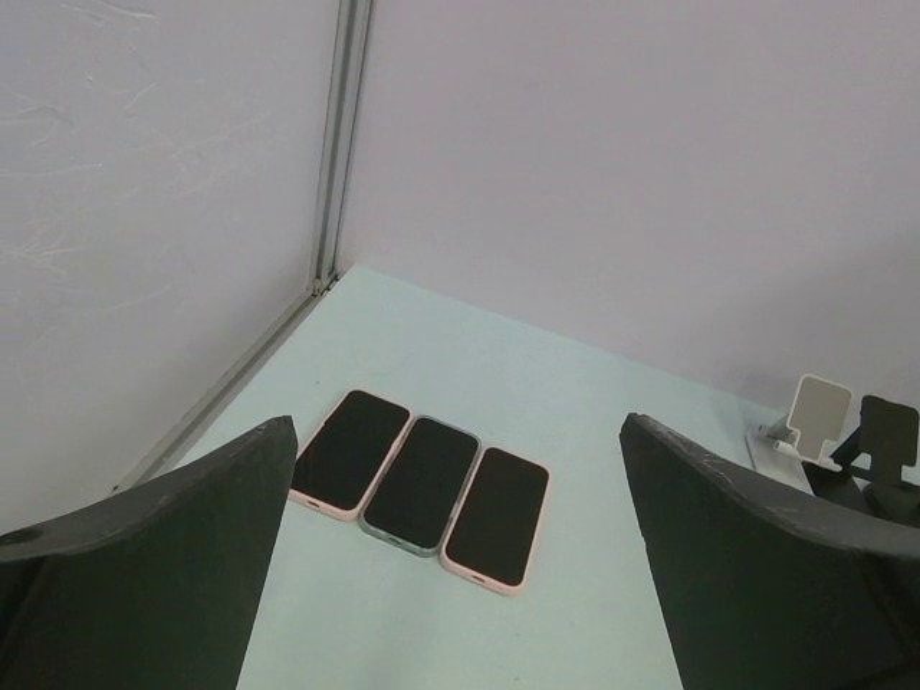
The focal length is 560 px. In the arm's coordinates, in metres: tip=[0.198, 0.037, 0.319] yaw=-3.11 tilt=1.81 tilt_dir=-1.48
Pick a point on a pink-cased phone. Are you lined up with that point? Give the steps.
Pink-cased phone: pixel (305, 499)
Where the gripper would land if lowered straight down: below the picture
Gap right in the picture ≈ -0.062 m
Gap up in the picture ≈ 0.197 m
Picture right, in the arm's axes = (cos(yaw), sin(yaw)) = (cos(-3.11), sin(-3.11)) = (-1.000, -0.032)
Picture up, in the arm's axes = (-sin(yaw), cos(yaw)) = (0.032, -1.000)
Move = gap right * picture right + gap up * picture up = -0.062 * (-1.000, -0.032) + 0.197 * (0.032, -1.000) = (0.068, -0.195) m
Target = tip + move = (0.198, 0.037) + (0.068, -0.195) = (0.266, -0.158) m
Distance to move = sqrt(0.068^2 + (-0.195)^2) = 0.207 m
Lined up (within 0.02 m)? 0.207 >= 0.02, so no
